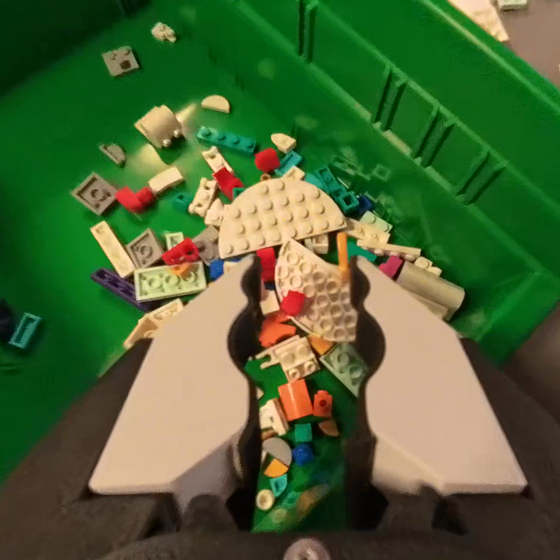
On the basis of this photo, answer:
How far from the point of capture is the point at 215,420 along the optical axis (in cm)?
7.4

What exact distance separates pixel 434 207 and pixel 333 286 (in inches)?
2.26

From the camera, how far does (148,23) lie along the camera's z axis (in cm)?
24.8

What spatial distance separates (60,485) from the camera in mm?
64

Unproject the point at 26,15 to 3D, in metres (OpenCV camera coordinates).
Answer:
(-0.128, -0.135, 0.219)

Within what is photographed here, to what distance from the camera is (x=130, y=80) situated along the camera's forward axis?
0.24 meters

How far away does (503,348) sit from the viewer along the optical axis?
13.6 centimetres

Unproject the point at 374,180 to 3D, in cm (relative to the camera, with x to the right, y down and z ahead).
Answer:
(4.8, -4.7, 18.7)

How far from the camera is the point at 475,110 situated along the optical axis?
0.12 meters

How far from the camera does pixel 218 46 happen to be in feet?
0.73

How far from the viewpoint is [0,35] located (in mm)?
218

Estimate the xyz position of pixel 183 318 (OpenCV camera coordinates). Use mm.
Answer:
(-24, 11, 102)

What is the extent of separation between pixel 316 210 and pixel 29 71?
0.604 feet

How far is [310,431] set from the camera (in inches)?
6.74
